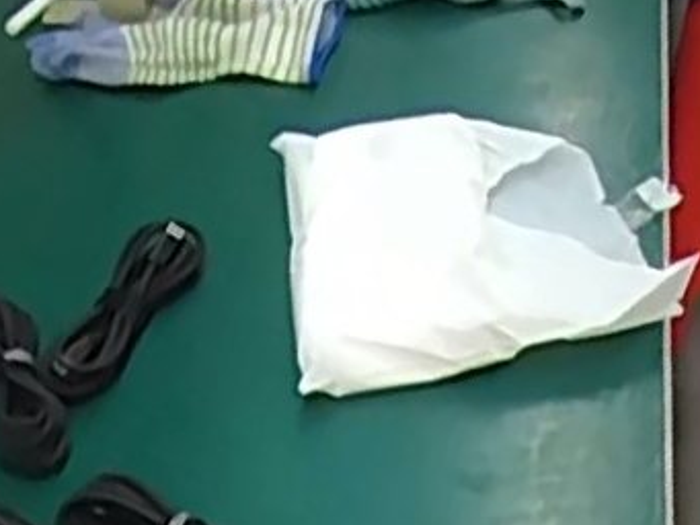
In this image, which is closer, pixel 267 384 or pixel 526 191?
pixel 267 384

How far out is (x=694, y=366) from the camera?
1574mm

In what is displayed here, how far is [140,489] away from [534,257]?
0.227 metres

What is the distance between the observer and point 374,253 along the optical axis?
0.618m

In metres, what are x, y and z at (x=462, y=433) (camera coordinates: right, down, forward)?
(0.047, 0.072, 0.555)

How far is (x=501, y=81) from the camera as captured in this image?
2.527ft

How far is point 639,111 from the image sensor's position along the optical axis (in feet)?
2.400

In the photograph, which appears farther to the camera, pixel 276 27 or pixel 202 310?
pixel 276 27

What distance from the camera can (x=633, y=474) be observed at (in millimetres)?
528

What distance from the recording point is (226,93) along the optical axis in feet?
2.542

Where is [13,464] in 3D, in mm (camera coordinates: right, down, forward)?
(-144, 86, 551)

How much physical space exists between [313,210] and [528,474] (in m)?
0.179

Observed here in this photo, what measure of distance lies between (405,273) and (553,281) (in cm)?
7.4

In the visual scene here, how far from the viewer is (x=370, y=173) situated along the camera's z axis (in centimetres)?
66.2

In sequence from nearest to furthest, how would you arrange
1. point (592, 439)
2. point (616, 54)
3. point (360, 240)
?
point (592, 439)
point (360, 240)
point (616, 54)

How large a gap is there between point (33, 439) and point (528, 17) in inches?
16.47

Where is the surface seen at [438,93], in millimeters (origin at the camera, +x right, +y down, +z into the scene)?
(50, -97, 768)

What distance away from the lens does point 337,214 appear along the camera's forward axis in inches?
25.13

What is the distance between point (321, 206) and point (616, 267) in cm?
14.3

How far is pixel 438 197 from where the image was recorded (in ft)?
2.128

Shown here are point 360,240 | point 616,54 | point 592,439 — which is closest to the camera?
point 592,439

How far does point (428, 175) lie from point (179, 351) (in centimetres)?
15.6
